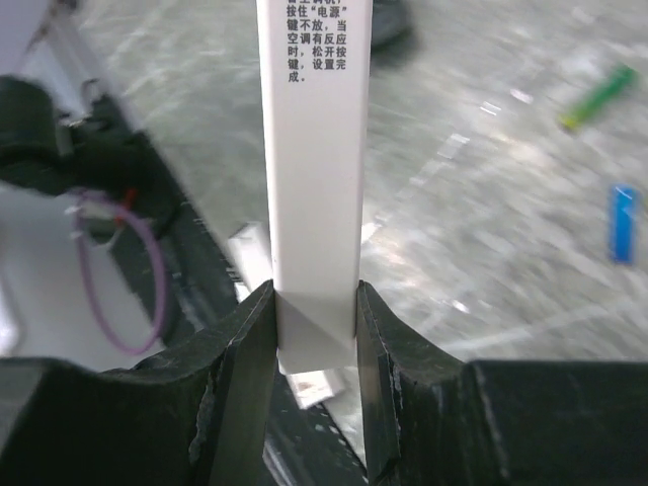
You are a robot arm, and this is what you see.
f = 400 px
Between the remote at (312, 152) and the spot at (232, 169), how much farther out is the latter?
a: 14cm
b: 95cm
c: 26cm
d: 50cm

c

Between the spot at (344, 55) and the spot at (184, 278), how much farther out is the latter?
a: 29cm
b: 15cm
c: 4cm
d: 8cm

a

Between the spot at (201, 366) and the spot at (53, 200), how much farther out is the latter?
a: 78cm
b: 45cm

b

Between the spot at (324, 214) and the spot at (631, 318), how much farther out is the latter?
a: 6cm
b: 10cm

b

